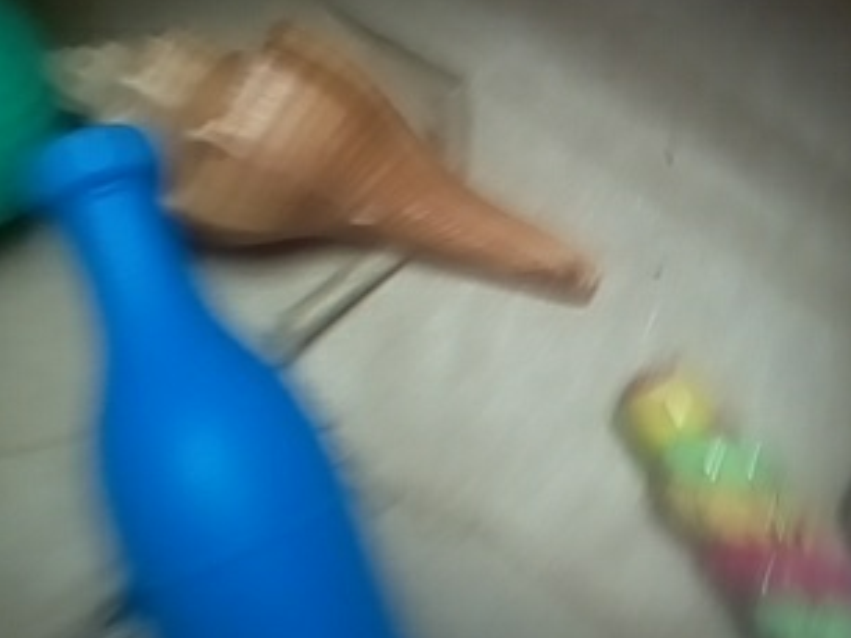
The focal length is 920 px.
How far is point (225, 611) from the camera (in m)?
0.117
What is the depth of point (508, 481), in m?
0.150
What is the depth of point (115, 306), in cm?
11.8
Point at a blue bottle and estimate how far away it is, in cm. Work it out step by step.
Position in the image: (245, 595)
Opposite edges: (128, 570), (341, 483)
Size in pixels = √((341 − 128)² + (570 − 483)²) = 230 px
Real size ≈ 3.0 cm
Depth = focal length × real size ÷ size in pixels = 920 × 3.0 ÷ 230 = 12.0 cm
